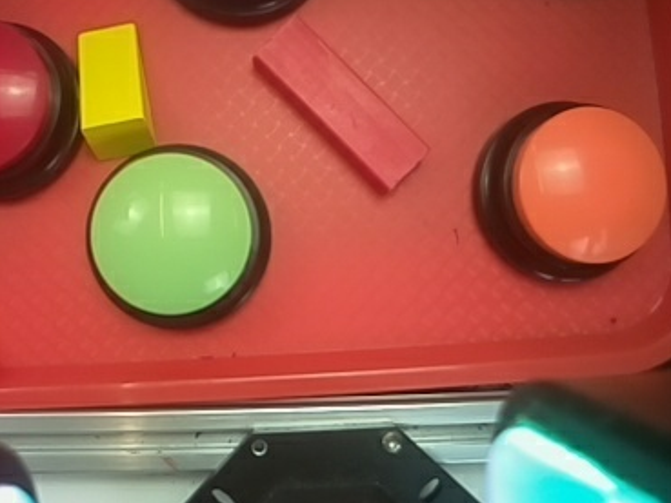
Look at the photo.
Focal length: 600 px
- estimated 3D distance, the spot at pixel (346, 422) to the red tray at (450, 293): 8.0 centimeters.
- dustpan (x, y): No dustpan visible.
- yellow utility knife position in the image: Can't see any yellow utility knife.
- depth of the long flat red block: 28.0 centimeters.
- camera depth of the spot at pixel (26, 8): 28.4 centimeters.
